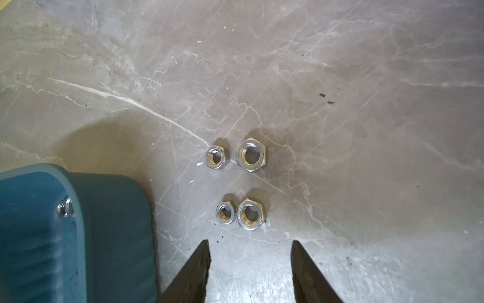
The gripper should point straight at the small nut at (215, 156). How far must it move in each in-plane direction? No need to be exact. left 3 centimetres, then up 1 centimetre
Is the small nut at (215, 156) beyond where the jaws end up after a 4 centimetres advance along their pointing direction? yes
